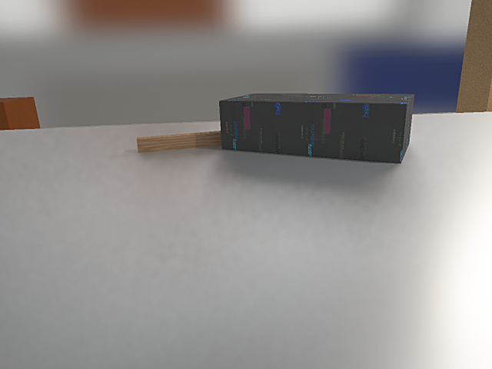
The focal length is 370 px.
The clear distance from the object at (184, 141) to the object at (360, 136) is 5 mm.
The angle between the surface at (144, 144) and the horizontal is 90 degrees.
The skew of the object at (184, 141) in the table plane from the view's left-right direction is 14 degrees.
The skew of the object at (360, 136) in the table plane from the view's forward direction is 62 degrees.
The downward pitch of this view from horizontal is 18 degrees.
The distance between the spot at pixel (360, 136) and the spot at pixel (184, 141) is 230 mm.
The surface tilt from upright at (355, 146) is 0 degrees.
